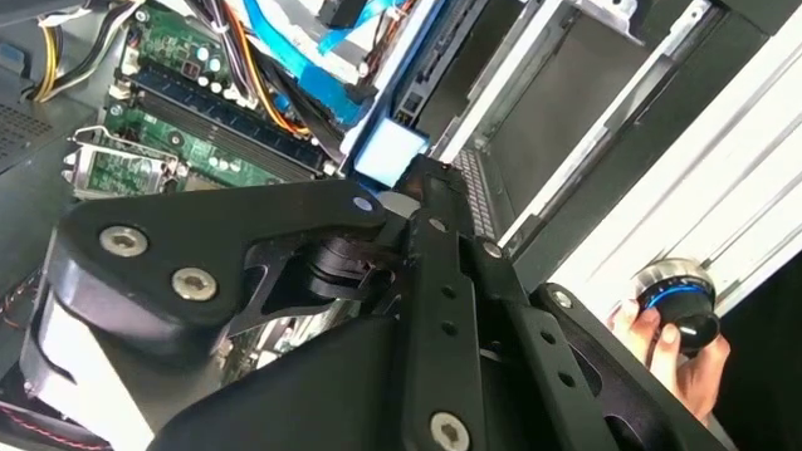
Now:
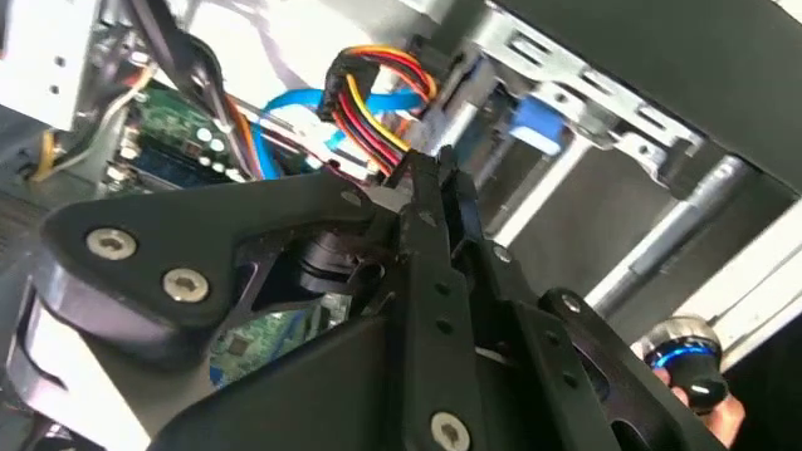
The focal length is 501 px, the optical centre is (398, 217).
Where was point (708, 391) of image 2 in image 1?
[697, 333]
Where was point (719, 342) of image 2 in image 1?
[713, 284]
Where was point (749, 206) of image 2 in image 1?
[718, 48]
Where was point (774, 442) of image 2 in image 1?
[770, 396]
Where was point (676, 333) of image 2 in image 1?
[669, 273]
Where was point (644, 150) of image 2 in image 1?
[617, 0]
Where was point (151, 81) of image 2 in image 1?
[152, 0]
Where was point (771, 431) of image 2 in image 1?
[766, 385]
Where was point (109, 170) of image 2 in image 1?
[111, 90]
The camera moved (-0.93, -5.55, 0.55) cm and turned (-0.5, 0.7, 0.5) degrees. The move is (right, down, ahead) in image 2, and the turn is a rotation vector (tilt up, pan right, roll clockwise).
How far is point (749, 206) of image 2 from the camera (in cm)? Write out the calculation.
In image 1: (718, 48)
Lens distortion: small
Without the rotation = (718, 48) rotated by (0.5, -0.7, -0.5) degrees = (709, 42)
Shift in y = 42 − 206 = -164 px
Pixels from centre = 42 − 217 = -175 px
Depth = (focal length × move down − pixels from centre × move ahead) ÷ shift = (501 × (-5.55) − (-175) × 0.55) ÷ (-164) = (-2780.55 − (-96.25)) ÷ (-164) = -2684.3 ÷ (-164) = 16.4 cm
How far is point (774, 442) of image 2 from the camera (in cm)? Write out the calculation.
In image 1: (770, 396)
Lens distortion: small
Without the rotation = (770, 396) rotated by (0.5, -0.7, -0.5) degrees = (761, 386)
Shift in y = 386 − 442 = -56 px
Pixels from centre = 386 − 217 = 169 px
Depth = (focal length × move down − pixels from centre × move ahead) ÷ shift = (501 × (-5.55) − 169 × 0.55) ÷ (-56) = (-2780.55 − 92.95) ÷ (-56) = -2873.5 ÷ (-56) = 51.3 cm
